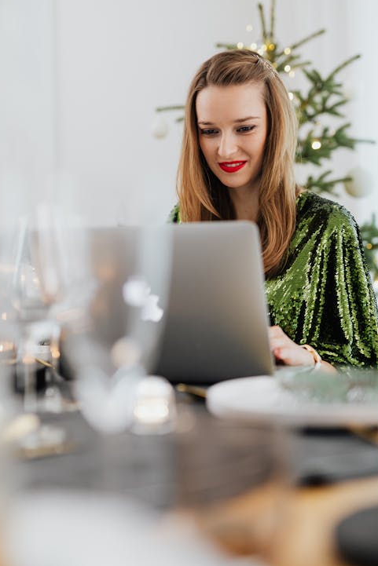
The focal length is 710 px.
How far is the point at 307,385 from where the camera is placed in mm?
662

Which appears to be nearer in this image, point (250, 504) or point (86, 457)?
point (250, 504)

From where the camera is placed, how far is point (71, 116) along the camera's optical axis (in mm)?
3628

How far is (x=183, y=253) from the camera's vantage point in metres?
0.92

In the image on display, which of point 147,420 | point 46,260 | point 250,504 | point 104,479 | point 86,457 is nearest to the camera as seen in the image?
point 250,504

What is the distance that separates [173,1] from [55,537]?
3.74 metres

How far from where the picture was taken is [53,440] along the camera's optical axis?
0.63 metres

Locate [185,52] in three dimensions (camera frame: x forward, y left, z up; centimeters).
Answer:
(370, 2, 120)

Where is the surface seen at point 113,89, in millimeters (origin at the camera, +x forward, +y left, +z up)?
(3656, 386, 994)

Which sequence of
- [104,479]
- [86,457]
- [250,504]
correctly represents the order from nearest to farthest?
[250,504], [104,479], [86,457]

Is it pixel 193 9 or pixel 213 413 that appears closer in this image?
pixel 213 413

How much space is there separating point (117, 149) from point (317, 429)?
10.3 feet

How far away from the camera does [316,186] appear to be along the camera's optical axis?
2628 mm

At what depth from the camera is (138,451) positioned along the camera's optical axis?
53 centimetres

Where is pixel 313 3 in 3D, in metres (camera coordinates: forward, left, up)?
(3.44, -0.60, 1.35)

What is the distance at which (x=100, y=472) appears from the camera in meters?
0.48

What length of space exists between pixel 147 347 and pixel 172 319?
54 mm

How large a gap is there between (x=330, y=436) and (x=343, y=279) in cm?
94

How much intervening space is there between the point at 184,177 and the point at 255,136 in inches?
9.6

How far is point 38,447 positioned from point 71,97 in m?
3.26

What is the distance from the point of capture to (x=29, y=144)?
3.37 m

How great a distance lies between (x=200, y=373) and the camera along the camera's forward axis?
94 centimetres

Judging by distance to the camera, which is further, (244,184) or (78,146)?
(78,146)
